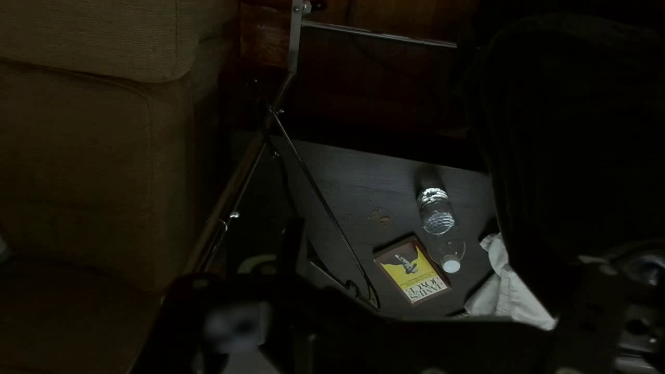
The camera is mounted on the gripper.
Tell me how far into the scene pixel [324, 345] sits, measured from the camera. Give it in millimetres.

86

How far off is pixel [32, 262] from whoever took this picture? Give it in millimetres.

925

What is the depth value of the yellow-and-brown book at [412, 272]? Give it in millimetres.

829

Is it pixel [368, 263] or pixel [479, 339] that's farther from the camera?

pixel [368, 263]

